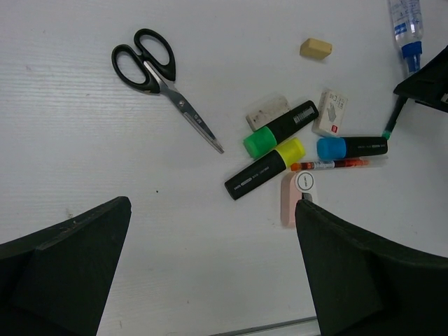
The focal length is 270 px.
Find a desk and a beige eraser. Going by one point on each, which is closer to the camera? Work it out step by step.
Desk: pixel (84, 139), depth ≈ 27.8 cm
Beige eraser: pixel (315, 47), depth ≈ 32.9 cm
Compare the depths: 27.8 < 32.9
Answer: desk
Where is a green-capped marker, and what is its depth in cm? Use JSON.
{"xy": [280, 131], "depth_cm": 32.0}
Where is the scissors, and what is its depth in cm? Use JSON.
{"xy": [164, 87], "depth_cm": 29.7}
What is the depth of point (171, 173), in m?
0.300
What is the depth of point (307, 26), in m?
0.350
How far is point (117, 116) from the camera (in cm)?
28.7
